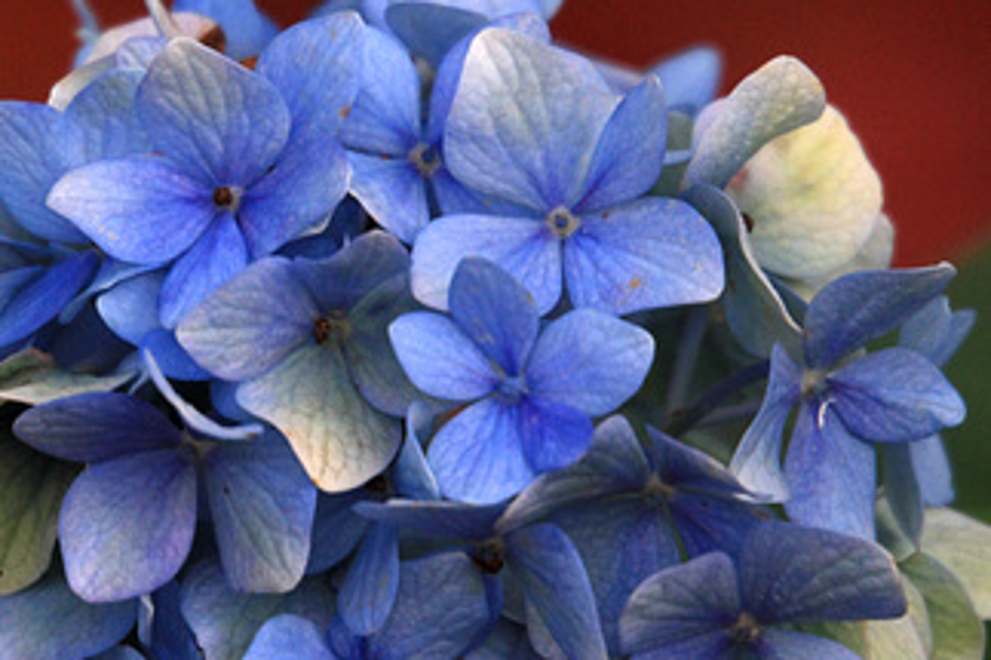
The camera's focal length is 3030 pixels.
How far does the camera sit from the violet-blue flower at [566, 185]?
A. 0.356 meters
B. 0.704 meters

A. 0.356 meters

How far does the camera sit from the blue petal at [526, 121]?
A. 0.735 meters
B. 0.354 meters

B. 0.354 meters

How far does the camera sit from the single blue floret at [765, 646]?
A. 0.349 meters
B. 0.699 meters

A. 0.349 meters

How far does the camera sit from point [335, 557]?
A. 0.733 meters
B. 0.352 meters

B. 0.352 meters

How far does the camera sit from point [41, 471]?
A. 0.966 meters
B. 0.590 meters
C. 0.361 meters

C. 0.361 meters

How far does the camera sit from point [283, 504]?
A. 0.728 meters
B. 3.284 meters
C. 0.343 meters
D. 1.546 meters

C. 0.343 meters

